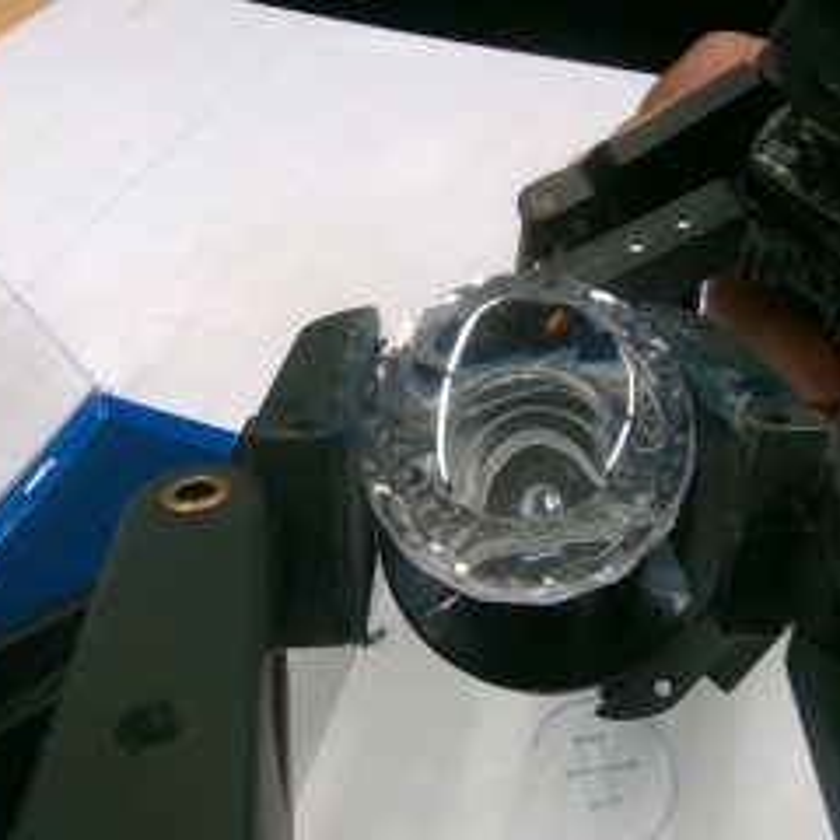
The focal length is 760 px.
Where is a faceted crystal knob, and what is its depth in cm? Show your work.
Location: (526, 439)
Edges: (530, 278), (530, 600)
Apparent size = 600 - 278 = 322 px
Real size ≈ 4.1 cm
Distance = focal length * real size / apparent size = 760 * 4.1 / 322 = 9.7 cm
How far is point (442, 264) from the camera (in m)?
0.33
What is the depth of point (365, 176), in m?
0.37
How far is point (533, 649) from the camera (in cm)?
11.5
